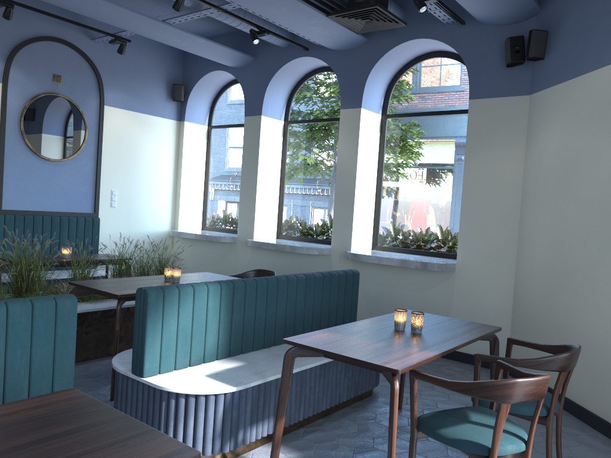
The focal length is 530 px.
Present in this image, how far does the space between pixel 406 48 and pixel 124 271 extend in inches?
156

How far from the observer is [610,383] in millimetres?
3737

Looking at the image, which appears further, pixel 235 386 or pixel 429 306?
pixel 429 306

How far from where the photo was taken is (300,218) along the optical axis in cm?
737

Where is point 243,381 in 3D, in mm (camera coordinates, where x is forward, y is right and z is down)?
(3002, -350, 868)

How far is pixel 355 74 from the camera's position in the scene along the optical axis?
625cm

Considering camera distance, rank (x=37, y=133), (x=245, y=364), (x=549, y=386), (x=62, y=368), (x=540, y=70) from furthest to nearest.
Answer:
1. (x=37, y=133)
2. (x=540, y=70)
3. (x=549, y=386)
4. (x=245, y=364)
5. (x=62, y=368)

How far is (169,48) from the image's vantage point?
26.1ft

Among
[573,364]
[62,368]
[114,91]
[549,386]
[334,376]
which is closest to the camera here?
[62,368]

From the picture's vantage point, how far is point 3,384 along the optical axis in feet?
7.72

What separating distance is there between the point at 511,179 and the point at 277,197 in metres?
3.41

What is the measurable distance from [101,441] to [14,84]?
6.04 meters

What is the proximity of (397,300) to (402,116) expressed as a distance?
223 centimetres

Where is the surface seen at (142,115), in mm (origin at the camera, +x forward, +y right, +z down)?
(7694, -2373, -1653)

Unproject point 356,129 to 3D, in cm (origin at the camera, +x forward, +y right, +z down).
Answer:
(623, 60, -117)

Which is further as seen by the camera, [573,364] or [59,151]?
[59,151]

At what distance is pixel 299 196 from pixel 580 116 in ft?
12.9

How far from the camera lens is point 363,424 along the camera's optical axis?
11.9 feet

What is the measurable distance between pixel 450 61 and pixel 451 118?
667 mm

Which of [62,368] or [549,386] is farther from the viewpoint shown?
[549,386]

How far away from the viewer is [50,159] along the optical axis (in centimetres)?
666

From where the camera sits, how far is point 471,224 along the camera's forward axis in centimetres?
537

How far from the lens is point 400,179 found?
642cm
